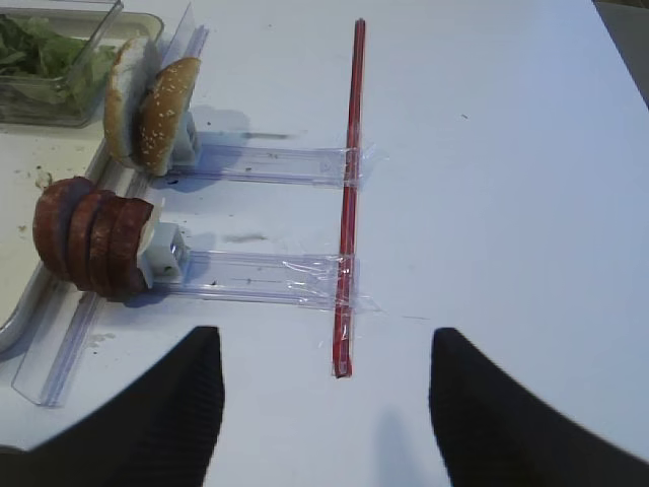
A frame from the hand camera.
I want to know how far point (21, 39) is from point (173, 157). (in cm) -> approx. 17 centimetres
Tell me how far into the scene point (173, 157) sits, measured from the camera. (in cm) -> approx. 38 centimetres
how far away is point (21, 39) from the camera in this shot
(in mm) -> approx. 417 millimetres
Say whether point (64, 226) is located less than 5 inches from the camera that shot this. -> no
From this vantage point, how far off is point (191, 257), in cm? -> approx. 35 centimetres
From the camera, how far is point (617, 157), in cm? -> approx. 41 centimetres
